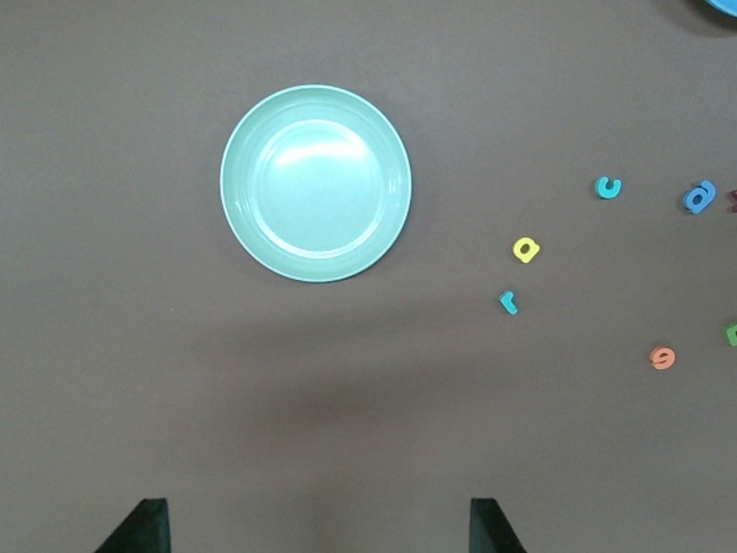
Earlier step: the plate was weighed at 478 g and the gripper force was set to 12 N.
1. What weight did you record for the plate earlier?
I recorded the plate's weight as 478 g.
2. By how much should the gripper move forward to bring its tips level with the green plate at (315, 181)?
391 mm.
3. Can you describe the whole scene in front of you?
A pale turquoise plate sits empty on a plain grey-brown surface. Small colourful pieces, several shaped like letters, are scattered to the right of it, and part of a blue object shows in the top right corner. The dark tips of my gripper are visible along the bottom edge.
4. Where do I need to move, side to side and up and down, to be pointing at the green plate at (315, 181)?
Left 30 mm, up 172 mm.
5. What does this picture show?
It shows an empty turquoise plate and some small colourful letter-like pieces on a grey-brown surface, seen from above my gripper.
